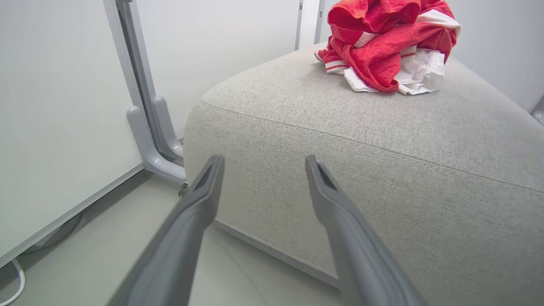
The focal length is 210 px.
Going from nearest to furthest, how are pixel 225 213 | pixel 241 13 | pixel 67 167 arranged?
pixel 225 213, pixel 67 167, pixel 241 13

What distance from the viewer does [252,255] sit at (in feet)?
1.584

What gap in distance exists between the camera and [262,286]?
0.430 m

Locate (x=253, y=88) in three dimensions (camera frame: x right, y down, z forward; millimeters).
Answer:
(-29, -104, 339)

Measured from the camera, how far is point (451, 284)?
0.779ft

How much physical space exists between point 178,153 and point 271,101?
1.553 feet

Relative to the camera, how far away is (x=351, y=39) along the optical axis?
0.309 meters

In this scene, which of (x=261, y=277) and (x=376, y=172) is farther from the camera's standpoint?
(x=261, y=277)

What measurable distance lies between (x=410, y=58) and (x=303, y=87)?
6.23 inches

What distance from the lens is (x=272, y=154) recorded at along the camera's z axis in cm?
28.3

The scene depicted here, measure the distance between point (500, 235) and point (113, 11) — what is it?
0.714 meters

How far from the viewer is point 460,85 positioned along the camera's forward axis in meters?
0.333

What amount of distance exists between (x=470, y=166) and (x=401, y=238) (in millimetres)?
105

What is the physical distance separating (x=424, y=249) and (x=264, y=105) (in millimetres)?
261

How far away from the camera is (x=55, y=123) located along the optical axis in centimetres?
39.3

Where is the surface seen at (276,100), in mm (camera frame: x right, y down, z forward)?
(7, -76, 306)

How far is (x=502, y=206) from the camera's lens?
0.194 metres

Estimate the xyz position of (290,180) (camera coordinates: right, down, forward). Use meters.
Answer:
(0.024, 0.036, 0.281)

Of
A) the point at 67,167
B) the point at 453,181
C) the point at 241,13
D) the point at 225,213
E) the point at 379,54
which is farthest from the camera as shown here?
the point at 241,13

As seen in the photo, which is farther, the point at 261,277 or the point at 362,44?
the point at 261,277

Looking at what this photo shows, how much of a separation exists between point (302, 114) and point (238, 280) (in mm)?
366

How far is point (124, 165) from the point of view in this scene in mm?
558

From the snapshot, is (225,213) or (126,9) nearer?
(225,213)
